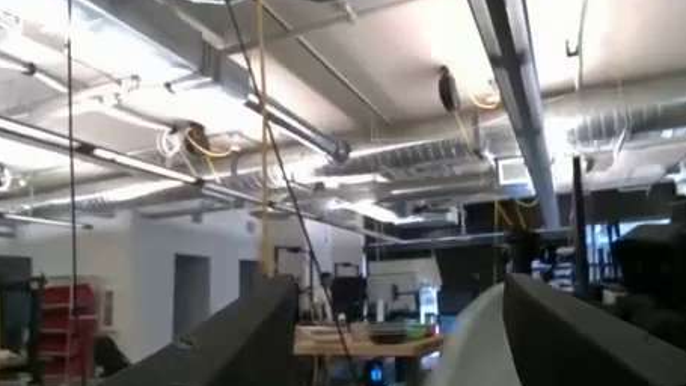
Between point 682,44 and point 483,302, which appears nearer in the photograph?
point 483,302

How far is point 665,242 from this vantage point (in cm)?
33.0

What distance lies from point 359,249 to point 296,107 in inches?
70.89

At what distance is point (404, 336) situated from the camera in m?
2.383

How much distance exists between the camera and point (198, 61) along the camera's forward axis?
3.337m

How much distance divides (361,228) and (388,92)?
1.808 metres

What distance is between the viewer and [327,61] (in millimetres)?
3786

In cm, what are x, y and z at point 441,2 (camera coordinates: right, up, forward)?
(62.0, 119.9, 309.3)

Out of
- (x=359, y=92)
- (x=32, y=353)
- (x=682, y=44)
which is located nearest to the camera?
(x=32, y=353)

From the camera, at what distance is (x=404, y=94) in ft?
13.858

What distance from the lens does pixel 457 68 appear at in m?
3.793

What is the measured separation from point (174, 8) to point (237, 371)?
3.488 meters

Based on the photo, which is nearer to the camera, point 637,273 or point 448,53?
point 637,273

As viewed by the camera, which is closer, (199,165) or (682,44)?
(682,44)

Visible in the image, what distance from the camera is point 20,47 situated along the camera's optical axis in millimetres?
3504

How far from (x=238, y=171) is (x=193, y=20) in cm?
220.9

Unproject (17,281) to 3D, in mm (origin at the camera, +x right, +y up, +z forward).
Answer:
(-1590, -433, 2419)

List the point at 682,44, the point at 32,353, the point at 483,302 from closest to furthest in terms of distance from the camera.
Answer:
the point at 483,302, the point at 32,353, the point at 682,44

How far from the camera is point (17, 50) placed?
139.50 inches

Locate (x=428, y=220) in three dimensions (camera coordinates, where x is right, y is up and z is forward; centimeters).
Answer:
(96.0, -31.4, 540.6)

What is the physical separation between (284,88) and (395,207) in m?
2.064

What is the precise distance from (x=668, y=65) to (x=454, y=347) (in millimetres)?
4304

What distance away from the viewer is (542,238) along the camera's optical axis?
4.102 feet
